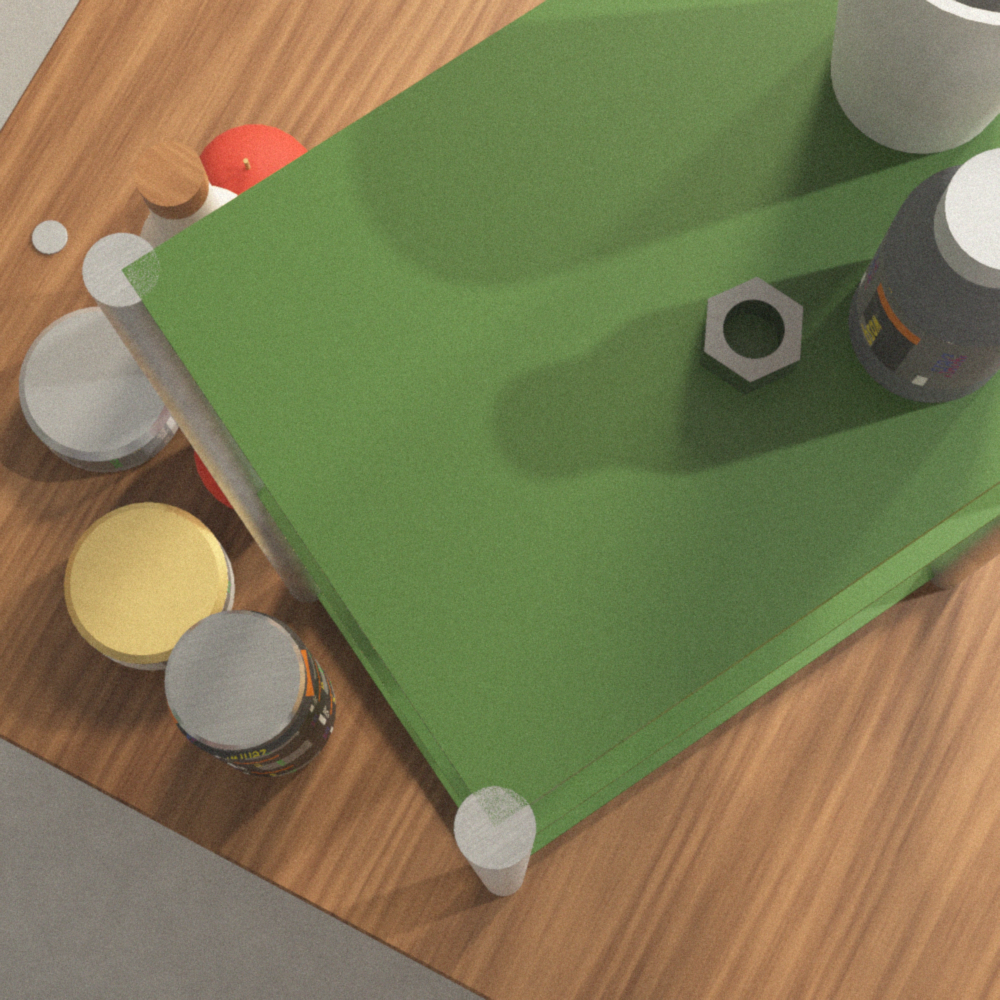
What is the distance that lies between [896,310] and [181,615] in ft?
1.98

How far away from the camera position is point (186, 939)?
1830 mm

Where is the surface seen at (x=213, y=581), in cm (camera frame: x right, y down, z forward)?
(-14.8, 4.2, 103.6)

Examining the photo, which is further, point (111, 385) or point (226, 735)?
point (111, 385)

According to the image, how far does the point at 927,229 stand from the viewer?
47.9 cm

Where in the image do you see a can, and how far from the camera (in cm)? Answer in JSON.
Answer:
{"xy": [91, 396], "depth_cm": 105.7}

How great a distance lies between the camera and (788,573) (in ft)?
1.77

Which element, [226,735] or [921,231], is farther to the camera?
[226,735]

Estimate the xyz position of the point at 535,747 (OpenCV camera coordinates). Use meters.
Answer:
(0.009, 0.065, 0.530)

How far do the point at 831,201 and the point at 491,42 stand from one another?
10.7cm

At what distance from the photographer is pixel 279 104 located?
3.700 ft

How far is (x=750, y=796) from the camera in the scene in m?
1.05

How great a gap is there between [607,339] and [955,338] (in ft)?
0.34

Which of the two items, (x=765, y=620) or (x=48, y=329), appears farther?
(x=48, y=329)

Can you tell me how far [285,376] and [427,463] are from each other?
0.152 feet

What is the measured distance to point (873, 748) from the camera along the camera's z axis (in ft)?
3.45

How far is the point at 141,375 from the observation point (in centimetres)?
105.9

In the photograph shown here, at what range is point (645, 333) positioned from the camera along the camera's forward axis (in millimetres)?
553

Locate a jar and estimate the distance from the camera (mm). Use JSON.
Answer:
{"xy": [250, 693], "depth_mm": 917}
